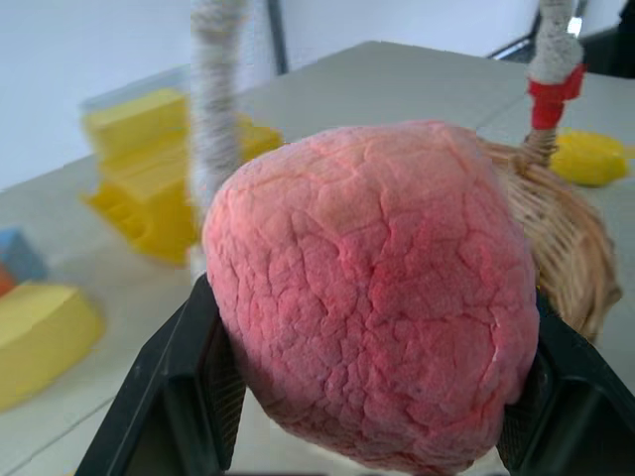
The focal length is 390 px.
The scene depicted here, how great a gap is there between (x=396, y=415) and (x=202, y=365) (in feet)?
0.101

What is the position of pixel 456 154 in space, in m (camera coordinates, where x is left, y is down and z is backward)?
(-0.022, -0.014, -0.063)

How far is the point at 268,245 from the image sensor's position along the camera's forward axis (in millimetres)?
60

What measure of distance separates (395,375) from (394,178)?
0.098 feet

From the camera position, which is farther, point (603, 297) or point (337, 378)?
point (603, 297)

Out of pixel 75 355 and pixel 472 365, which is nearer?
pixel 472 365

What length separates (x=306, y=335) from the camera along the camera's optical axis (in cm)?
6.0

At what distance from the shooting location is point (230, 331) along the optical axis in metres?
0.067

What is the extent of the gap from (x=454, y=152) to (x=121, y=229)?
335mm

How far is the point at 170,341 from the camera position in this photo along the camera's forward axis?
0.066 metres

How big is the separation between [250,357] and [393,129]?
0.151 ft

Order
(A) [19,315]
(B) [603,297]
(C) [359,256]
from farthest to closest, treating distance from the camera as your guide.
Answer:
1. (A) [19,315]
2. (B) [603,297]
3. (C) [359,256]

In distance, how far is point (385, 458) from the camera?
0.067 metres

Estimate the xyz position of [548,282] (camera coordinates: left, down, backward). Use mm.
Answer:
(-124, 23, -209)

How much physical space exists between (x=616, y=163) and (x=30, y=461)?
527 millimetres

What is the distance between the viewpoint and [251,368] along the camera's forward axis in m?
0.067

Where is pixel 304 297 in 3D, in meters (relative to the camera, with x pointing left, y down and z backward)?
(0.002, 0.009, -0.059)

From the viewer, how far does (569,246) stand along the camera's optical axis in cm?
21.1

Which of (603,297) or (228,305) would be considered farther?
(603,297)

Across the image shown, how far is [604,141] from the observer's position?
0.374 meters

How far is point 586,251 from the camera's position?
0.202 metres

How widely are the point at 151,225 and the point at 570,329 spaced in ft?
1.046

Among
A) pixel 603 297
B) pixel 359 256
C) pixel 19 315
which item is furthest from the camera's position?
pixel 19 315
